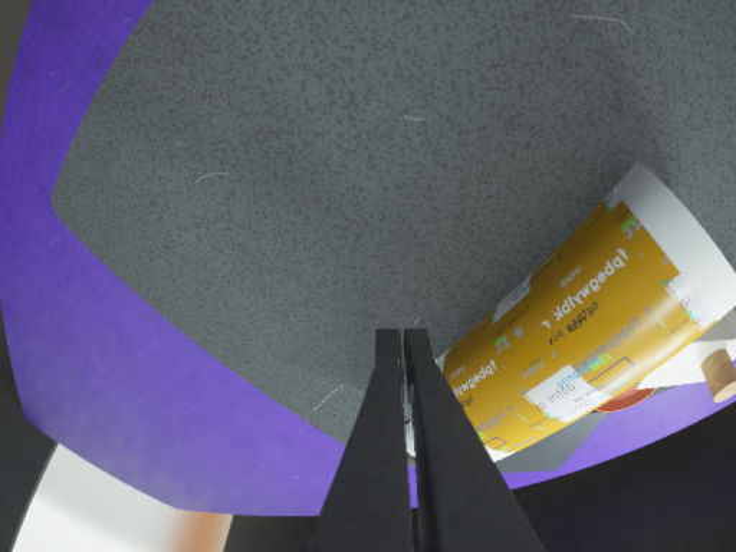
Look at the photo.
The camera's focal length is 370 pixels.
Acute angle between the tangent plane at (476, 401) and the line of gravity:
39 deg
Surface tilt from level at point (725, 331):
90 deg
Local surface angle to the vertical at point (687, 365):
90 deg
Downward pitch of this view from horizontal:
49 deg
